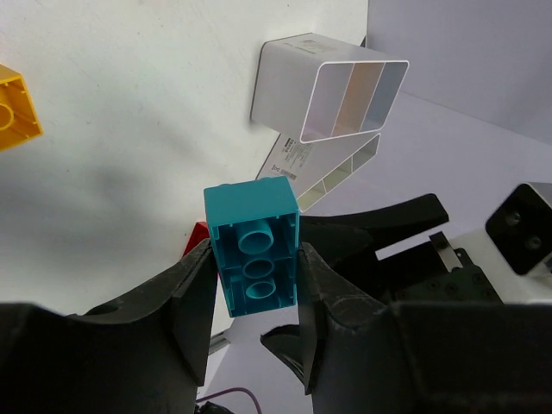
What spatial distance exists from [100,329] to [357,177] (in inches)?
32.40

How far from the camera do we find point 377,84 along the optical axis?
0.419m

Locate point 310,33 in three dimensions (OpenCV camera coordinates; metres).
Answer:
(0.055, -0.234, 0.444)

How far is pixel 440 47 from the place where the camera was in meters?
0.629

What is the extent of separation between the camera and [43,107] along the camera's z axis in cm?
18.9

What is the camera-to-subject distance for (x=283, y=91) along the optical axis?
0.372 m

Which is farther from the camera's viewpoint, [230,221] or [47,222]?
[47,222]

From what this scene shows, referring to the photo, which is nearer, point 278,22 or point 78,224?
point 78,224

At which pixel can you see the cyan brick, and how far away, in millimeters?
[252,233], 116 millimeters

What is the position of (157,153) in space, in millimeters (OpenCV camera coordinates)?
(-97, -49, 293)

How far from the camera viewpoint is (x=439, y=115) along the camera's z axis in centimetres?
80.1

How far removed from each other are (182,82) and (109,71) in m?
0.073

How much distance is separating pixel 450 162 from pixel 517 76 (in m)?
0.223

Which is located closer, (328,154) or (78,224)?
(78,224)

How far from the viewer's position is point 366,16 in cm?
64.2

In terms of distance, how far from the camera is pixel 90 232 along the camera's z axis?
0.869ft

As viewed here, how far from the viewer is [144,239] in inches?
13.15

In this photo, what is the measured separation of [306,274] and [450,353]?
7.2 centimetres
